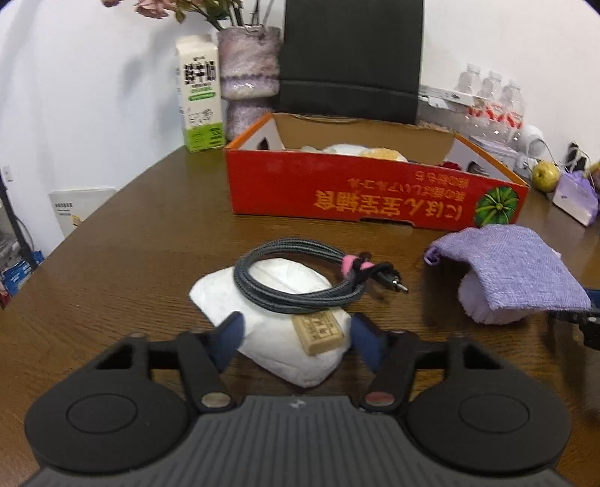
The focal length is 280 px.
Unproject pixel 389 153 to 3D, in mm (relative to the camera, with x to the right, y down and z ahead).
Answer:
(104, -110, 296)

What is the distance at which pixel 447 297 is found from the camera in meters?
0.199

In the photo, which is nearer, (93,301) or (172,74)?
(93,301)

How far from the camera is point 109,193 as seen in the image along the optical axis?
30.06 inches

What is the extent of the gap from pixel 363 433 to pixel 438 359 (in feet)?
0.173

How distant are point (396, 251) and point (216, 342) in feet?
0.629

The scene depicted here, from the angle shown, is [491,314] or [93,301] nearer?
[491,314]

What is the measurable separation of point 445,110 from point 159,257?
54.4 centimetres

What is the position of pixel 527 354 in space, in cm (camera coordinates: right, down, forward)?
(17.1, 7.9, 14.6)

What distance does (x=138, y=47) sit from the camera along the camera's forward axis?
49.6 cm

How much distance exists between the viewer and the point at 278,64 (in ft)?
1.472

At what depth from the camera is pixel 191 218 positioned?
291mm

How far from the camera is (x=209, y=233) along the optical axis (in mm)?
268

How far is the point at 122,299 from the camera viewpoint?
0.191 m

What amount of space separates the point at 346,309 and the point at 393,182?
0.437 feet

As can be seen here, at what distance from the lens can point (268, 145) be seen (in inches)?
15.36

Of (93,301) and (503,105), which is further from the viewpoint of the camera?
(503,105)

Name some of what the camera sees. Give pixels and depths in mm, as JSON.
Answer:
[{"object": "tan eraser", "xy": [319, 332], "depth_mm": 151}, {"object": "white folded cloth", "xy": [278, 337], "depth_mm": 157}]
